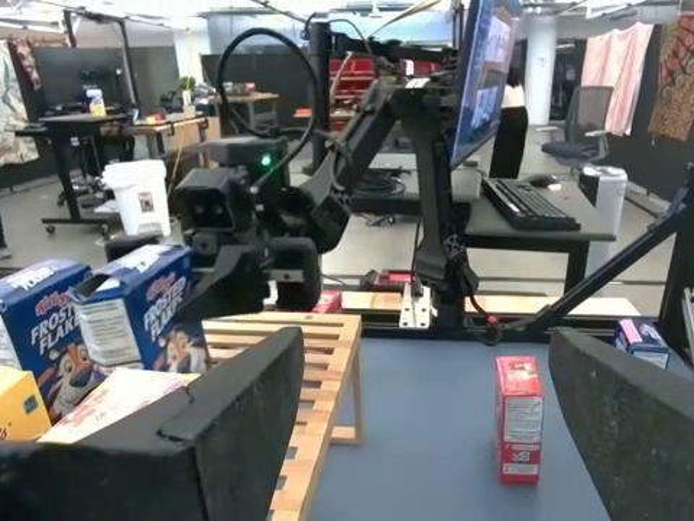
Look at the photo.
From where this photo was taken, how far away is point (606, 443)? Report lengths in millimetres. ~79 millimetres
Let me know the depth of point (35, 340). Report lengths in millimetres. ~317 millimetres
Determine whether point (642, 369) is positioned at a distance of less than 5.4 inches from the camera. yes
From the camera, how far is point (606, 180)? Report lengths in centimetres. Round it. ~157 centimetres
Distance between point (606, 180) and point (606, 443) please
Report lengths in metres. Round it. ~1.75 metres
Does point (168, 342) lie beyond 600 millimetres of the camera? no
